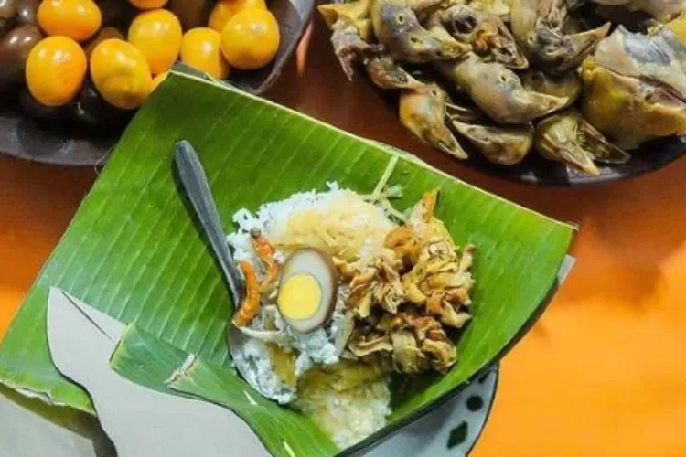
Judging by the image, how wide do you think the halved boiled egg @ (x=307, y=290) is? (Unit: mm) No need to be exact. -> 37 millimetres
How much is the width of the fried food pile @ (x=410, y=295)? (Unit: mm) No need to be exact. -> 86 millimetres
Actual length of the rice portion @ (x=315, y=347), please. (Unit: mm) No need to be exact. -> 169 millimetres
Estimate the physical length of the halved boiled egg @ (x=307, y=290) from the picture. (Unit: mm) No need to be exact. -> 54 millimetres
